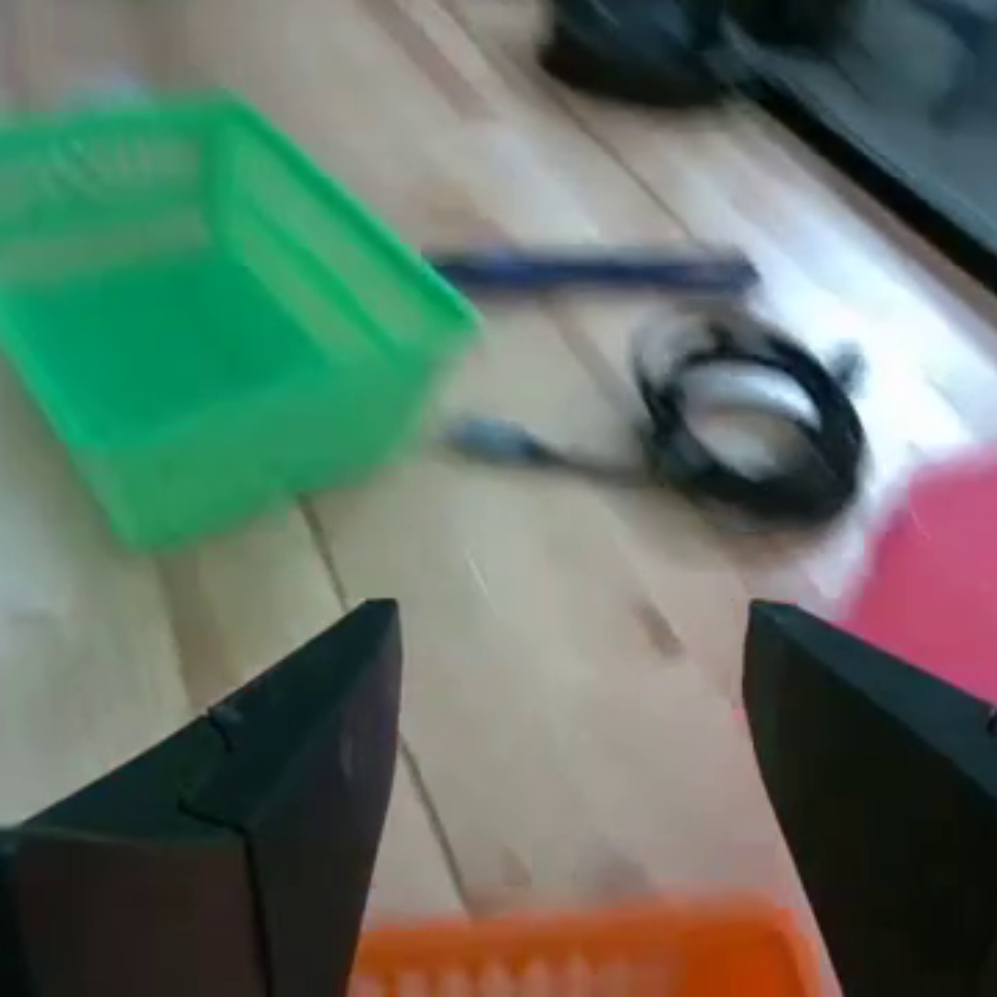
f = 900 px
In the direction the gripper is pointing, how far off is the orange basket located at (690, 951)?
Roughly 0.016 m ahead of the tips.

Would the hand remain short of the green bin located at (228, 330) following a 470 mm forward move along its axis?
no

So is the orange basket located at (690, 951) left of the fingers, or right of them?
Pretty sure it's right.

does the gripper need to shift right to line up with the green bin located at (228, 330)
no

